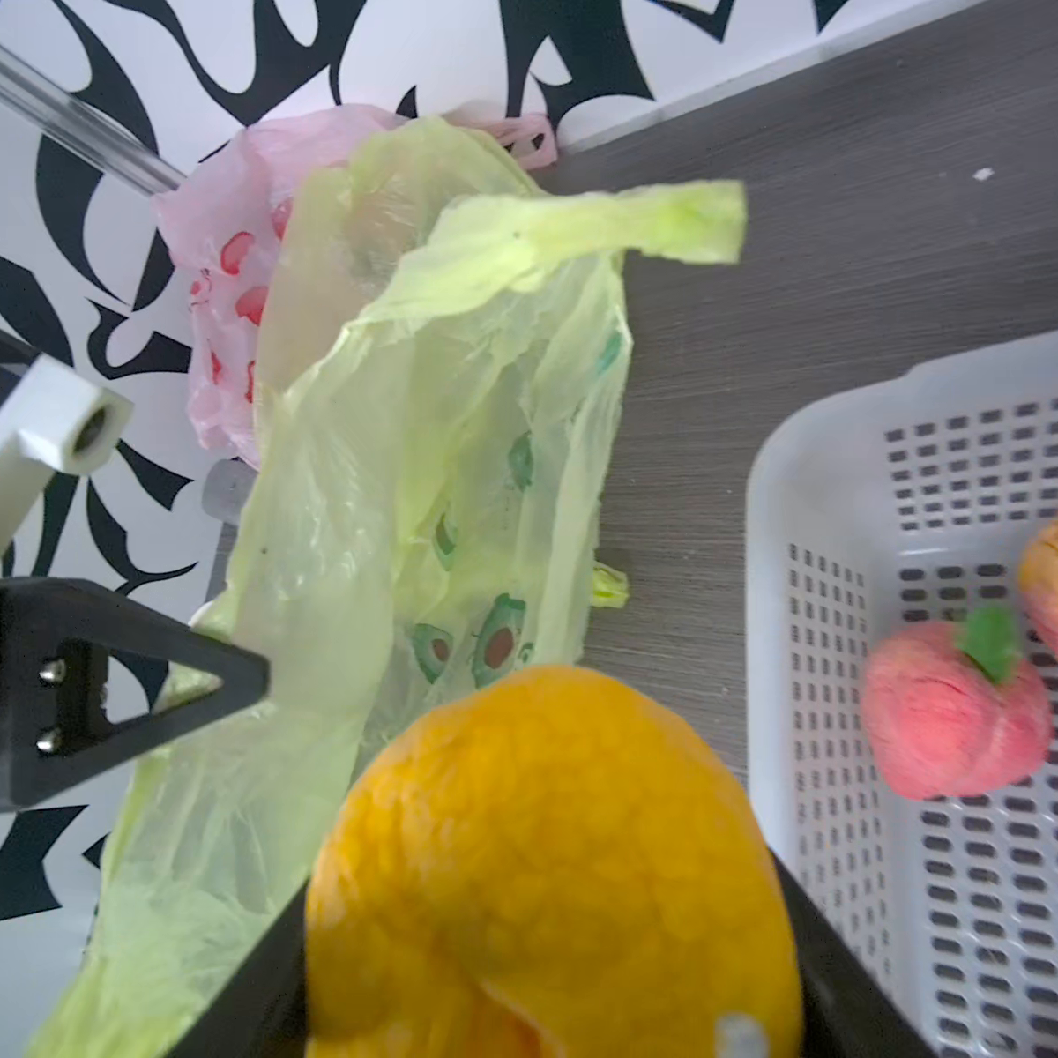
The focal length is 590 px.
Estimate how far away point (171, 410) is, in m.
0.69
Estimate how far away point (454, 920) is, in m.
0.06
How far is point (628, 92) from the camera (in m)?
0.46
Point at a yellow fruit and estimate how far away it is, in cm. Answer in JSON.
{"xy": [544, 897], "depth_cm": 6.1}
